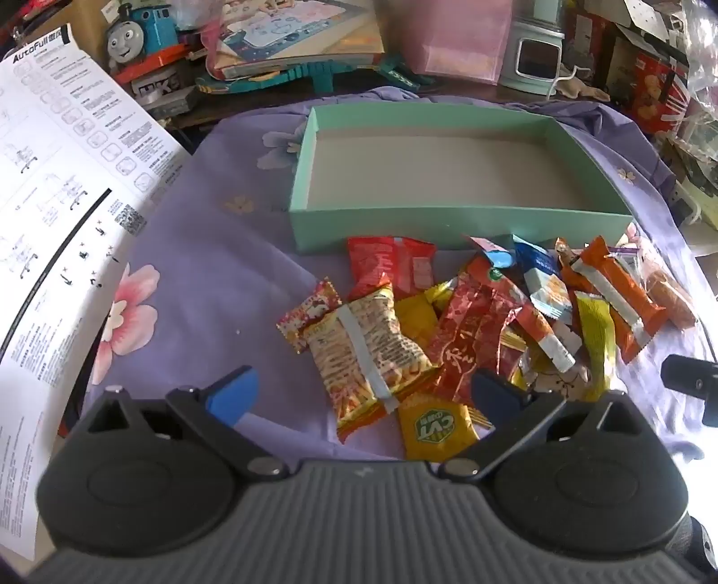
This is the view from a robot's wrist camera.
In the real scene, the surface at x=316, y=196 and the surface at x=247, y=92 are separated by 41.4 cm, point to point.
In the real scene, the surface at x=193, y=209 and the surface at x=218, y=17 are separated by 48.1 cm, point to point.
In the real scene, the surface at x=273, y=356 and the surface at x=331, y=317 are separated by 6.1 cm, point to point.
